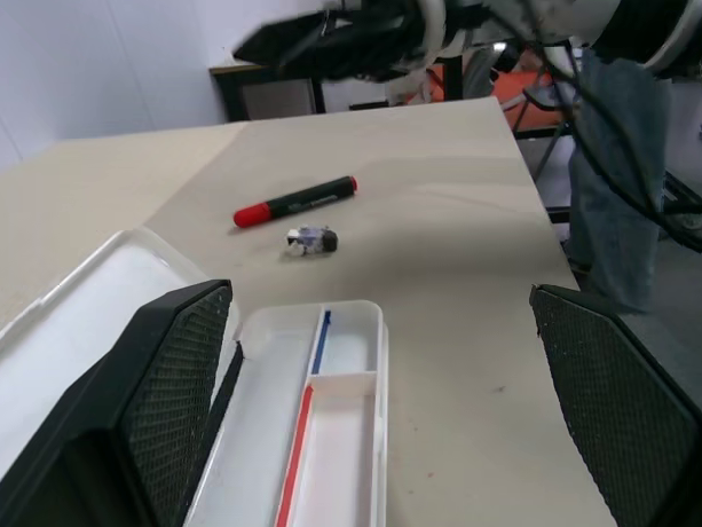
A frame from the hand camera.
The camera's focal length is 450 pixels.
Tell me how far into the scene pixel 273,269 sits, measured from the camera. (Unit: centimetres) That's 36 centimetres.
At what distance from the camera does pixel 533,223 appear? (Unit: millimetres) The camera is 370 millimetres from pixel 533,223.
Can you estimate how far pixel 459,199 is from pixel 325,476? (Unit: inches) About 12 inches, straight-line.
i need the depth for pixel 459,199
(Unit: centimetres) Looks like 42 centimetres.
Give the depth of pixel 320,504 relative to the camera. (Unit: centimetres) It's roughly 19 centimetres from the lens.
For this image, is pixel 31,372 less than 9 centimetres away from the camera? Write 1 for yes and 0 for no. 0
